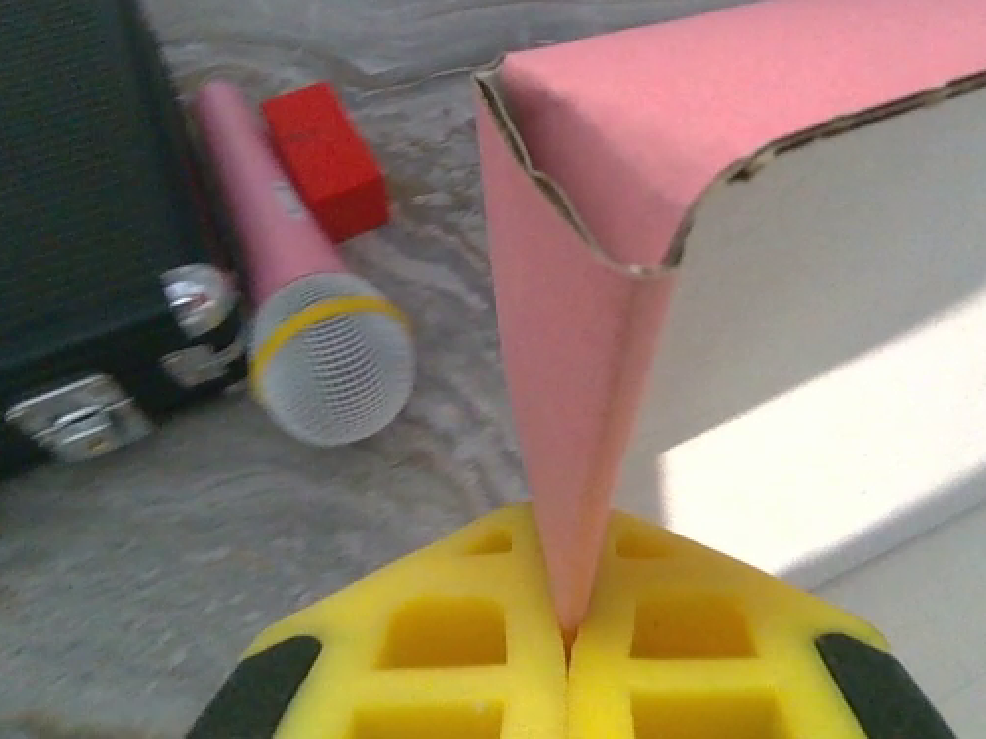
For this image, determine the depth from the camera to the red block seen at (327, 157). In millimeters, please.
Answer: 301 mm from the camera.
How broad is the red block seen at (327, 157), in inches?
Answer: That'd be about 1.3 in.
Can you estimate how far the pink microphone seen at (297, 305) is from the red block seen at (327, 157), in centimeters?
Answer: I'd say 8.1 cm.
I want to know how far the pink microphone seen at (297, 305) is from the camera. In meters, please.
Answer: Roughly 0.241 m.
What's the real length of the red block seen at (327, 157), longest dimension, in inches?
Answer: 2.6 in.
